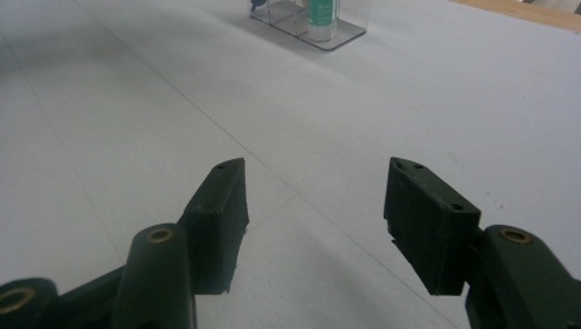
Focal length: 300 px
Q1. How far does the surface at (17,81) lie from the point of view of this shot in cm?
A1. approx. 27 centimeters

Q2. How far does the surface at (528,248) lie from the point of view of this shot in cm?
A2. approx. 6 centimeters

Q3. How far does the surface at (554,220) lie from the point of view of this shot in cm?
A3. approx. 15 centimeters

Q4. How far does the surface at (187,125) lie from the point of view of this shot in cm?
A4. approx. 22 centimeters

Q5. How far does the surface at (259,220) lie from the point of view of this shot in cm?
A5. approx. 16 centimeters

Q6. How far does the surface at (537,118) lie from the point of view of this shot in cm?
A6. approx. 20 centimeters

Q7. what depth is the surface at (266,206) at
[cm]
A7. approx. 17 centimeters

